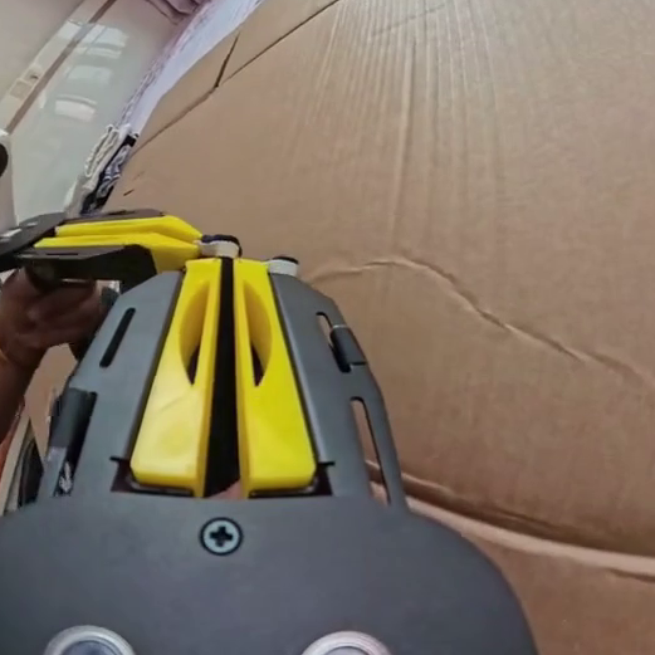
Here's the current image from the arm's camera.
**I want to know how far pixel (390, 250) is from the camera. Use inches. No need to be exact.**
10 in, roughly.

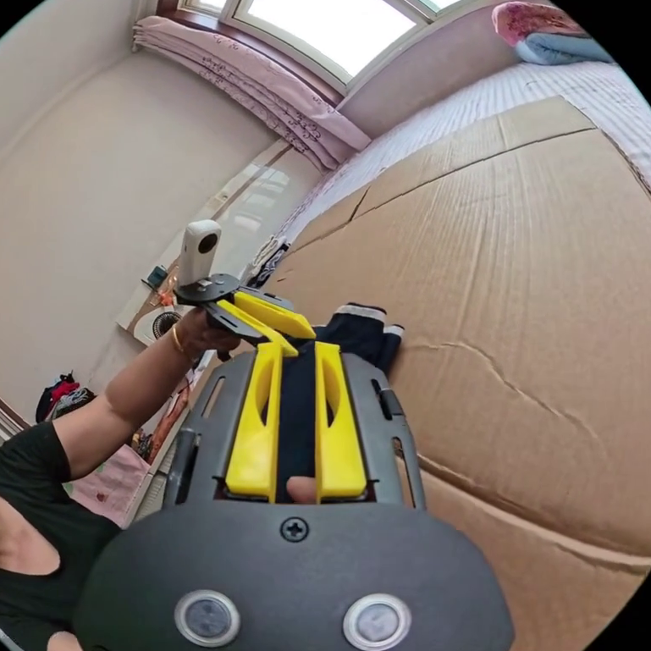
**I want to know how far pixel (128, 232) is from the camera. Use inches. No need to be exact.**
66 in, roughly.

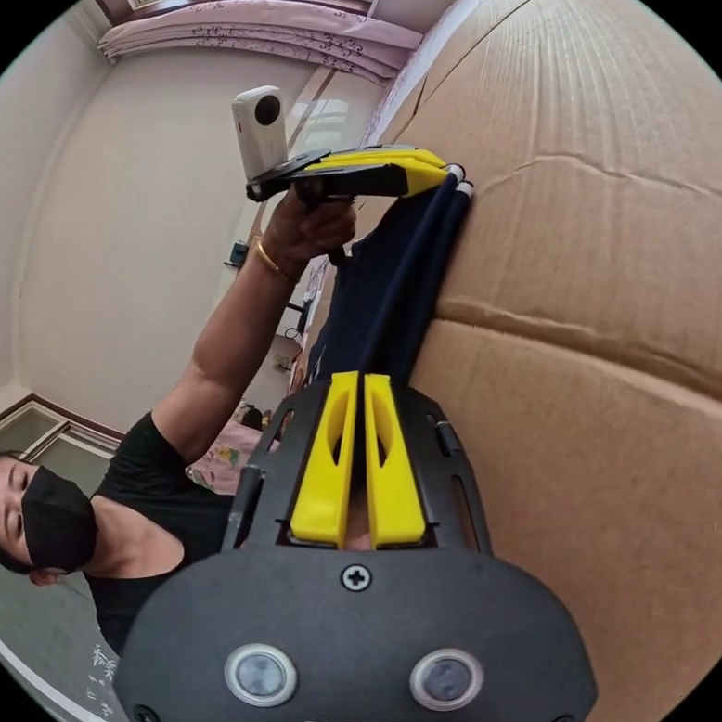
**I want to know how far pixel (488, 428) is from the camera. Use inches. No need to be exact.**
6 in, roughly.

